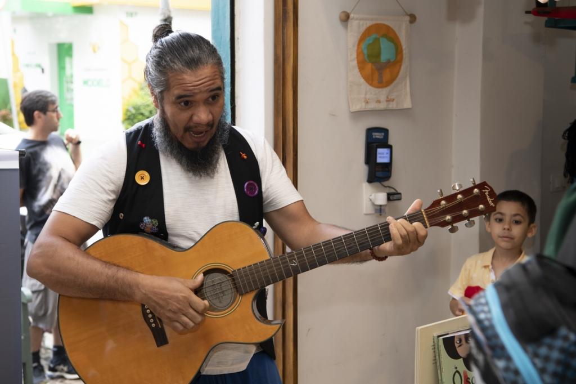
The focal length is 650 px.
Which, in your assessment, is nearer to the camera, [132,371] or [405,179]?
[132,371]

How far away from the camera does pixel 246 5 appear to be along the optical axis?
269 centimetres

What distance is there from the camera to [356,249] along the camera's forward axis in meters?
1.86

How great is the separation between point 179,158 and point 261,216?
12.1 inches

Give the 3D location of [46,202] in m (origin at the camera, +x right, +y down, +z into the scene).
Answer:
(-1.45, 0.06, 3.95)

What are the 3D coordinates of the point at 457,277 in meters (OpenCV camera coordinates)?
(0.85, 0.43, 3.29)

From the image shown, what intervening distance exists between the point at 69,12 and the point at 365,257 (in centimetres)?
291

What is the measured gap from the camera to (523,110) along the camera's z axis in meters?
3.27

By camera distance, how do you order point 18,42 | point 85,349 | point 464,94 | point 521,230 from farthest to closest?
1. point 18,42
2. point 464,94
3. point 521,230
4. point 85,349

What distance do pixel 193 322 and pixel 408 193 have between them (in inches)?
62.4

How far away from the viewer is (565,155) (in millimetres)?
3764

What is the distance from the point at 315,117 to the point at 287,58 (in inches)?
12.1

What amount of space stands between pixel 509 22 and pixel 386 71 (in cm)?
70

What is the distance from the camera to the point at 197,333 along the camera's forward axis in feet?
6.15

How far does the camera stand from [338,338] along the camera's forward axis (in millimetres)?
3000

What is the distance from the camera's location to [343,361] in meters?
3.04

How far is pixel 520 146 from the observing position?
10.8 feet

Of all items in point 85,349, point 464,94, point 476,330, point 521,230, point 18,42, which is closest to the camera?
point 476,330

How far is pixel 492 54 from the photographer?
310 centimetres

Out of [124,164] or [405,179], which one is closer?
[124,164]

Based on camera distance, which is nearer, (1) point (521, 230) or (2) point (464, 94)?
(1) point (521, 230)

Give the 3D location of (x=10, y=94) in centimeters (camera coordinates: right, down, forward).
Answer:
(-170, -59, 401)

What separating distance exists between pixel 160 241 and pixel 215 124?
0.38m
